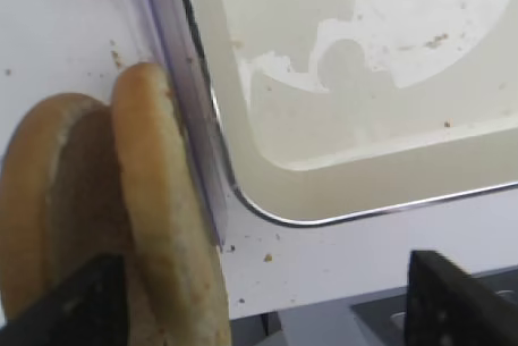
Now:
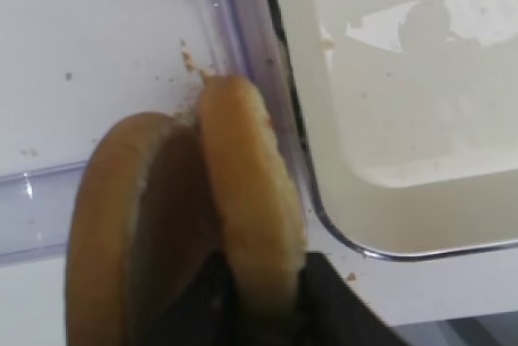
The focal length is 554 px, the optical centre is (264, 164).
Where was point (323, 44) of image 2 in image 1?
[233, 44]
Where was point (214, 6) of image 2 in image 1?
[140, 11]
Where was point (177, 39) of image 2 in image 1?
[107, 39]
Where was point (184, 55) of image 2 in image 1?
[113, 53]
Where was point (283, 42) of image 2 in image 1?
[195, 31]
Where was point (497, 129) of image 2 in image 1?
[380, 118]
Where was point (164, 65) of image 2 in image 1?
[96, 62]
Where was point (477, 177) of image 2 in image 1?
[368, 160]
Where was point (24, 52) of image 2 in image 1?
out of view
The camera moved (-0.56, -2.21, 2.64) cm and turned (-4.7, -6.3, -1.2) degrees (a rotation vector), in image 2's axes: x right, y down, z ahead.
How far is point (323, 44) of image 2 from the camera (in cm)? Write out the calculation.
Match in image 1: (233, 44)
Lens distortion: small
Corrected for the turn = (233, 44) rotated by (4.7, 6.3, 1.2) degrees = (297, -5)
Parallax in y = -5 - 44 = -49 px
Pixels from centre = -5 - 164 = -169 px
Depth = (focal length * move down - pixels from centre * move ahead) / parallax = (554 * (-2.21) - (-169) * 2.64) / (-49) = (-1224.34 - (-446.16)) / (-49) = -778.18 / (-49) = 15.9 cm
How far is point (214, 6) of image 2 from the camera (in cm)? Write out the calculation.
Match in image 1: (140, 11)
Lens distortion: small
Corrected for the turn = (140, 11) rotated by (4.7, 6.3, 1.2) degrees = (204, -38)
Parallax in y = -38 - 6 = -44 px
Pixels from centre = -38 - 164 = -202 px
Depth = (focal length * move down - pixels from centre * move ahead) / parallax = (554 * (-2.21) - (-202) * 2.64) / (-44) = (-1224.34 - (-533.28)) / (-44) = -691.06 / (-44) = 15.7 cm
